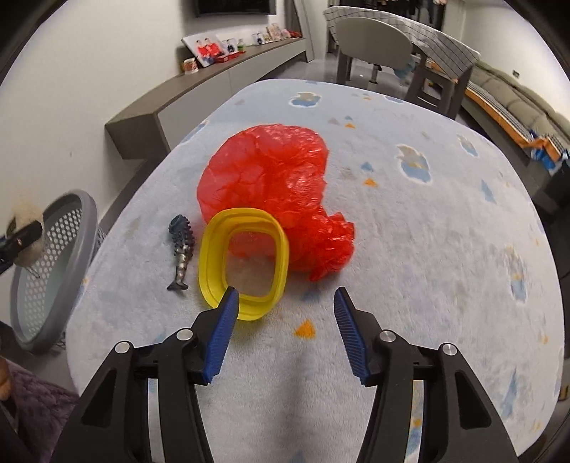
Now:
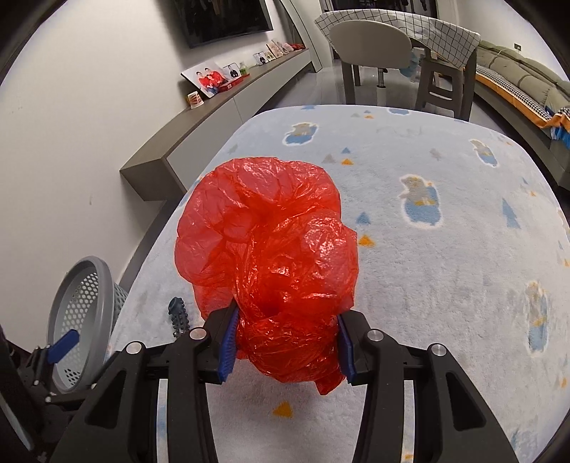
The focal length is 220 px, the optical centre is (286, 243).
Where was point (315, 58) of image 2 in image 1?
[309, 49]
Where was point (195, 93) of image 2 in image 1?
[192, 60]
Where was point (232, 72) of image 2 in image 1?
[230, 47]
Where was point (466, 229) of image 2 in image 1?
[452, 191]
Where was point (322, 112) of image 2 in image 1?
[325, 88]
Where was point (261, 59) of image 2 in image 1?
[258, 40]
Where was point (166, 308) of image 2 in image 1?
[165, 228]
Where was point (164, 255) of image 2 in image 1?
[165, 181]
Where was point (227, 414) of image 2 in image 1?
[237, 342]
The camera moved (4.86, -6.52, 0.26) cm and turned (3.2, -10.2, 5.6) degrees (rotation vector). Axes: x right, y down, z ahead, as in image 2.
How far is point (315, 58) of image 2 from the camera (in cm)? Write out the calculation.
Match in image 1: (309, 49)
Lens distortion: too large to triangulate
Estimated depth ~ 223.3 cm
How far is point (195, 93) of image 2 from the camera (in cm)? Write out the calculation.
Match in image 1: (192, 60)
Lens distortion: too large to triangulate
Estimated depth ~ 85.3 cm
